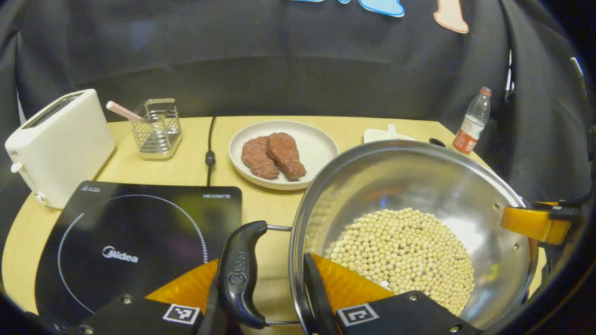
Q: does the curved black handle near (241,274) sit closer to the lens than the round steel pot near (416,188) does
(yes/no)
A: yes
